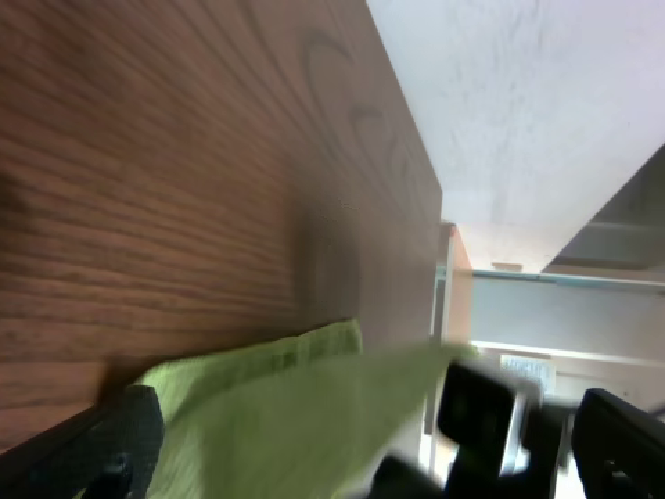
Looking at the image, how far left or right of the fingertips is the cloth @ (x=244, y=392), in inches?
2.3 inches left
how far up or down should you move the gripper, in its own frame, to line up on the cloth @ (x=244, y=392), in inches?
3.5 inches down
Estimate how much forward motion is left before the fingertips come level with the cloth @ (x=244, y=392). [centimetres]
9.7 centimetres
